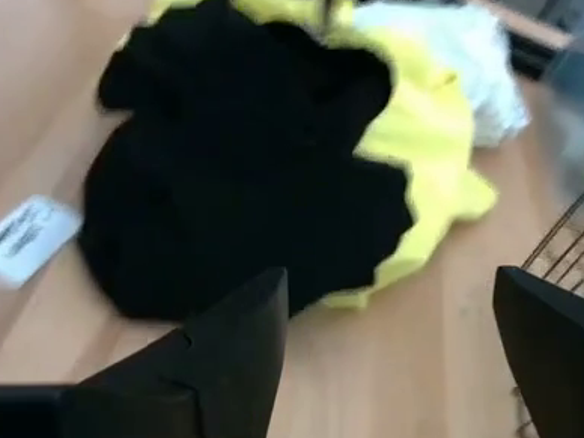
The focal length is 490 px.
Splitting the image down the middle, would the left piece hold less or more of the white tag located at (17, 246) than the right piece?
more
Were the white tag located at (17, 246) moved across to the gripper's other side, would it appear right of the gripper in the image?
yes
